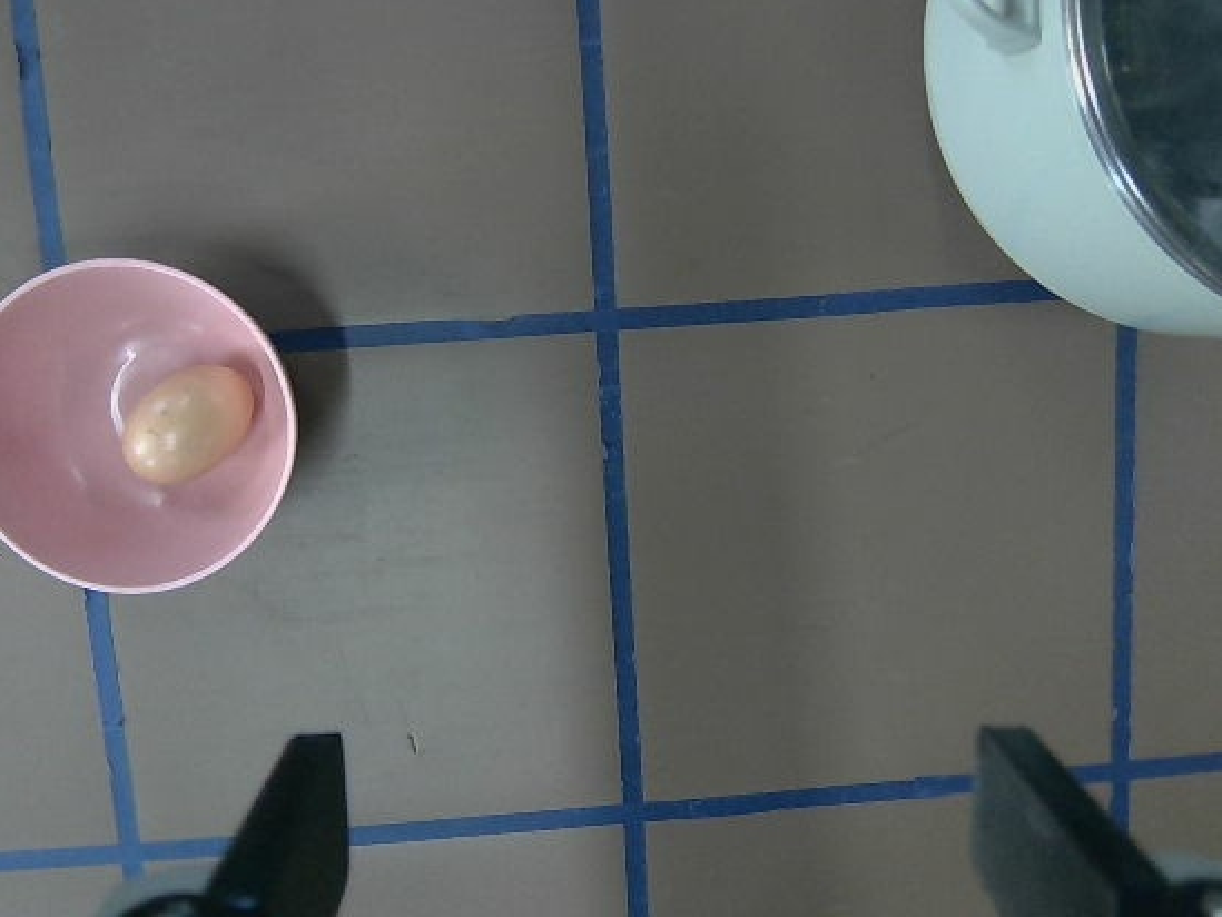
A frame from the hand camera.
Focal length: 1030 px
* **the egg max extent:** 6.1 cm
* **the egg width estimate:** 4.2 cm
